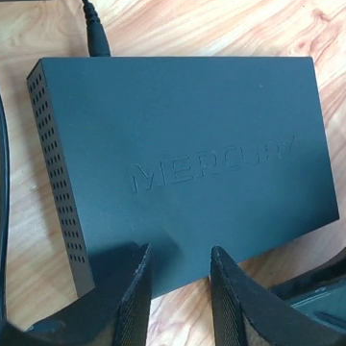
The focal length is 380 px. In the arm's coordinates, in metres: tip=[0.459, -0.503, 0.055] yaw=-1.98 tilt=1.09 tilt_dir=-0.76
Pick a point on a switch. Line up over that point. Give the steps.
Switch: pixel (186, 172)
Going straight down, the gripper lands at: (167, 254)
Offset right in the picture ≈ 0.009 m
Offset up in the picture ≈ 0.035 m
Picture right, in the arm's axes = (cos(yaw), sin(yaw)) = (cos(-1.98), sin(-1.98)) = (-0.398, -0.917)
Picture up, in the arm's axes = (-sin(yaw), cos(yaw)) = (0.917, -0.398)
Move = offset right × picture right + offset up × picture up = 0.009 × (-0.398, -0.917) + 0.035 × (0.917, -0.398) = (0.029, -0.022) m
Goal = tip + move = (0.459, -0.503) + (0.029, -0.022) = (0.488, -0.525) m
Length of the move = √(0.029² + (-0.022)²) = 0.036 m
Lined up already (within 0.02 m)? 0.036 ≥ 0.02, so no
